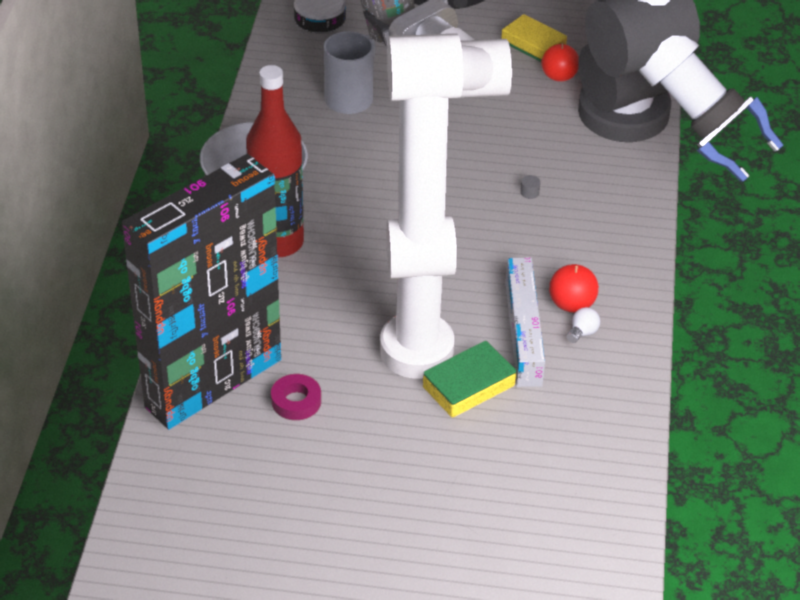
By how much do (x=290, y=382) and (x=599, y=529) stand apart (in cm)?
44.9

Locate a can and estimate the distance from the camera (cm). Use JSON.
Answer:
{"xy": [319, 15], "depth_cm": 288.7}

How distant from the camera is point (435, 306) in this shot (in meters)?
2.316

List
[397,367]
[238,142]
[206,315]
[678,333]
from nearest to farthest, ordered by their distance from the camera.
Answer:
1. [206,315]
2. [397,367]
3. [238,142]
4. [678,333]

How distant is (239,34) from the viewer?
3.999 metres

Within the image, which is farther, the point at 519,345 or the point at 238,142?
the point at 238,142

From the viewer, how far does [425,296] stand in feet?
7.516

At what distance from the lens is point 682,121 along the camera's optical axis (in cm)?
381.2

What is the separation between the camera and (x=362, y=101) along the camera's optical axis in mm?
2757

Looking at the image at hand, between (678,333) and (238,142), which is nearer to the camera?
(238,142)

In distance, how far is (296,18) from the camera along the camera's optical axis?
2.912 m

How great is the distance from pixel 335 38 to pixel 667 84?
55.9 cm

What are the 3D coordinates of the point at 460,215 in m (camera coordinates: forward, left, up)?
(2.604, -0.088, 0.123)

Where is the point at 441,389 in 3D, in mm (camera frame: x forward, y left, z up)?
(2319, -54, -116)

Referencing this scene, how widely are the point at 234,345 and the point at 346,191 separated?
42.5 centimetres

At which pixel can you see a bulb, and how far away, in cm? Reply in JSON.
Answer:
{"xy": [583, 324], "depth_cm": 240.9}

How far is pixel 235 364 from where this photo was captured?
232.3 centimetres

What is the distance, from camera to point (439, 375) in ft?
7.665

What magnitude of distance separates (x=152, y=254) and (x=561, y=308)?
0.632 meters
